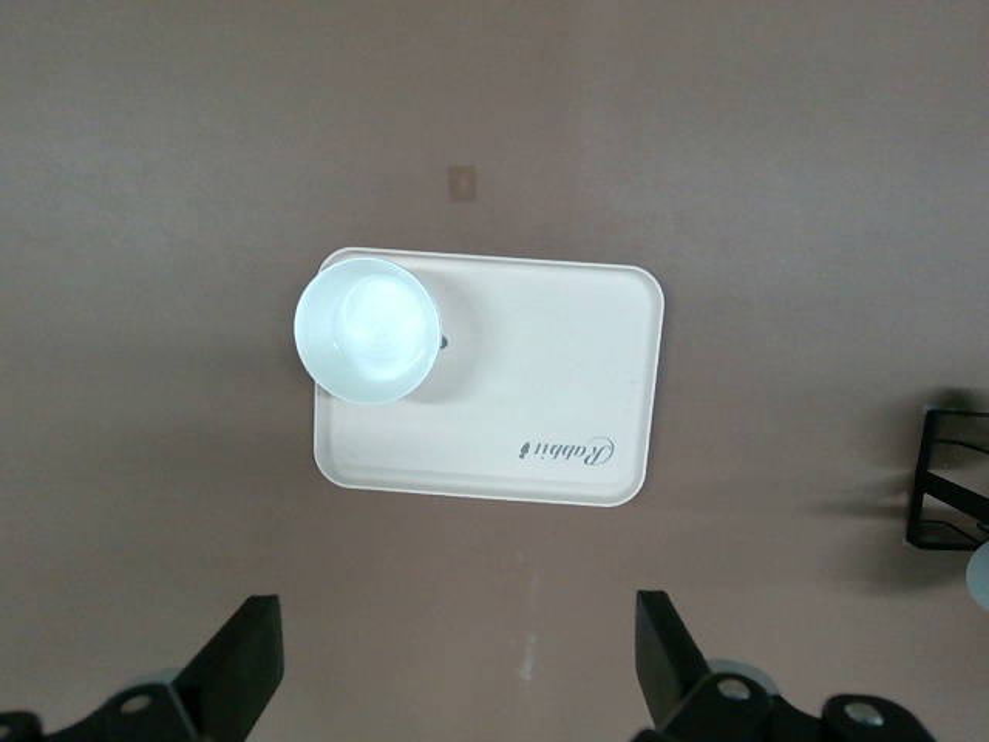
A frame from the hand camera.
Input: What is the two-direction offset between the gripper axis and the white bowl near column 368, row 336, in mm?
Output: Left by 105 mm, then up by 67 mm.
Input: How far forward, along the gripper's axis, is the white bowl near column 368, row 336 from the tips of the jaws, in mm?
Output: About 368 mm.
